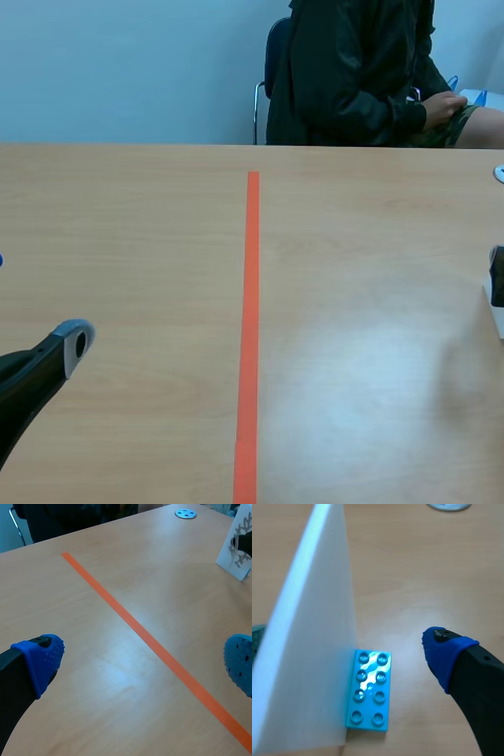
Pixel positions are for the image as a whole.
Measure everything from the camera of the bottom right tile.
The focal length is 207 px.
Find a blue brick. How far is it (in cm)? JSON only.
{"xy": [368, 690], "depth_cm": 17.4}
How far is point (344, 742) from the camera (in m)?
0.173
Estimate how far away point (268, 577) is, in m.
0.283
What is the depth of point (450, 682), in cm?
10.1
